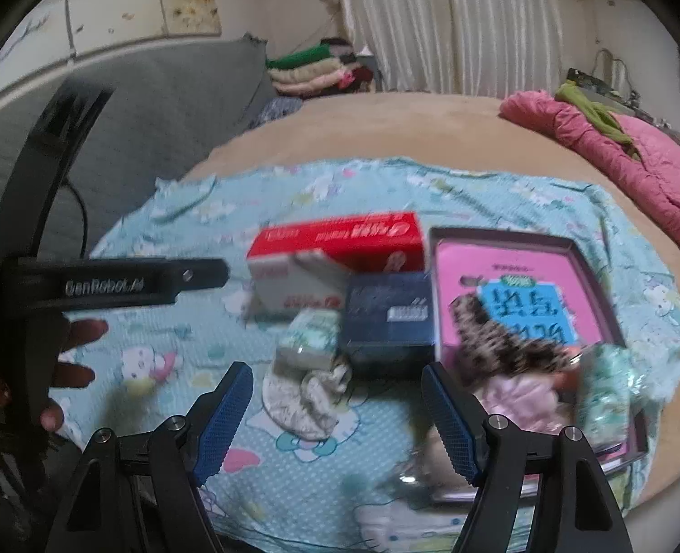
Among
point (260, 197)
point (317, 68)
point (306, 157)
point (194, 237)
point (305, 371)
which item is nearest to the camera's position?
point (305, 371)

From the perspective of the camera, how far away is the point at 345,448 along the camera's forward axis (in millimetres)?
194

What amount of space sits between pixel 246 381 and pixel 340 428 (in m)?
0.14

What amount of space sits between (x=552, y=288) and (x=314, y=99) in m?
1.72

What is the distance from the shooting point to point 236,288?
353 mm

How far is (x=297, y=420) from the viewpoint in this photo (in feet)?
0.68

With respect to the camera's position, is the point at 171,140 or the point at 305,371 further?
the point at 171,140

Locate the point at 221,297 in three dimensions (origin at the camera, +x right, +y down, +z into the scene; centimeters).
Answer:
(-15.6, 2.6, 34.6)

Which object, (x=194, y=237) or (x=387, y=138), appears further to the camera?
(x=387, y=138)

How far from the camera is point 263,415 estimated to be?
8.81 inches

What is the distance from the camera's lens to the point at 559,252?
0.30 meters

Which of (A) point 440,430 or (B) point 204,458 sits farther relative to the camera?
(A) point 440,430

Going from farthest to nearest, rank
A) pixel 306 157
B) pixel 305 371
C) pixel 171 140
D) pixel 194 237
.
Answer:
1. pixel 171 140
2. pixel 306 157
3. pixel 194 237
4. pixel 305 371

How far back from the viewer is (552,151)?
1.973 feet

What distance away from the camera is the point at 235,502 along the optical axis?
0.540 ft

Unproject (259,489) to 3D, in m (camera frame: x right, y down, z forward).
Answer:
(-0.066, 0.172, 0.171)

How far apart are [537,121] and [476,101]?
0.59 m

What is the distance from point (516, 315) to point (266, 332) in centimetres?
27.1

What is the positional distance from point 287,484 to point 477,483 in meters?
0.18

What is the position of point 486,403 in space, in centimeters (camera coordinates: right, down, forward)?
(9.0, 7.7, 14.2)

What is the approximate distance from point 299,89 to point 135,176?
52.45 inches

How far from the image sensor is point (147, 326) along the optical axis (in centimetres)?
31.5

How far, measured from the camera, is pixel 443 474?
0.410 feet
